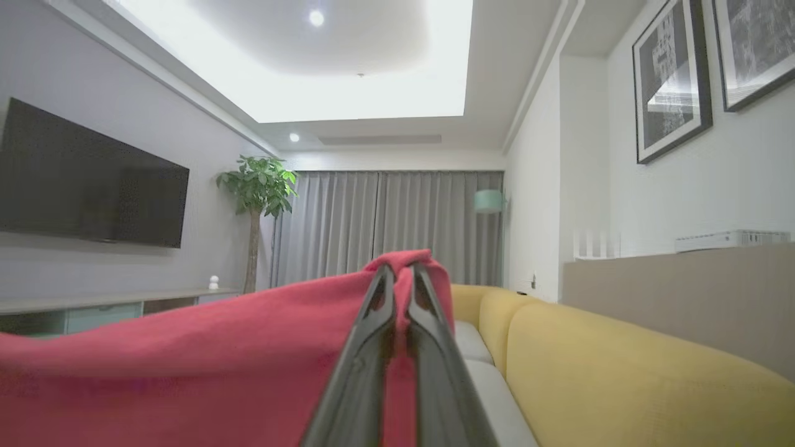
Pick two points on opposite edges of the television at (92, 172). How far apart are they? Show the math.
True size ~ 69.2 cm
Edges: (86, 239), (97, 132)
Apparent size = sqrt((97 - 86)**2 + (239 - 132)**2) = 108 px
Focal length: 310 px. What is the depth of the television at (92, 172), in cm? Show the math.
Distance = focal length * true size / apparent size = 310 * 69.2 / 108 = 198.6 cm
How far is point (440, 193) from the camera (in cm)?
374.7
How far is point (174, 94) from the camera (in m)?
2.52
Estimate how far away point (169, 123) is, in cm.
248.4
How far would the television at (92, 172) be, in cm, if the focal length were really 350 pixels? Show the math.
Distance = focal length * true size / apparent size = 350 * 69.2 / 108 = 224.3 cm
